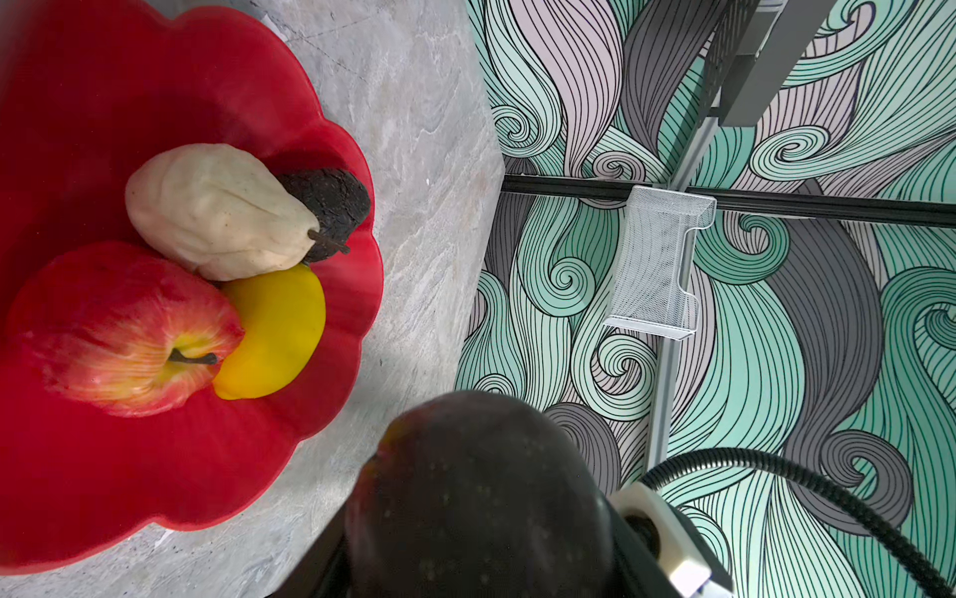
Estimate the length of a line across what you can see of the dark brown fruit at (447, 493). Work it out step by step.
Real size ≈ 5.0 cm
Opposite edges: (351, 493), (602, 495)
Size in the image = √((602 − 351)² + (495 − 493)²) = 251 px
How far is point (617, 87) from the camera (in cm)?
56.8
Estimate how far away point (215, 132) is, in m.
0.19
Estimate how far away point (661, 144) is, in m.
0.65
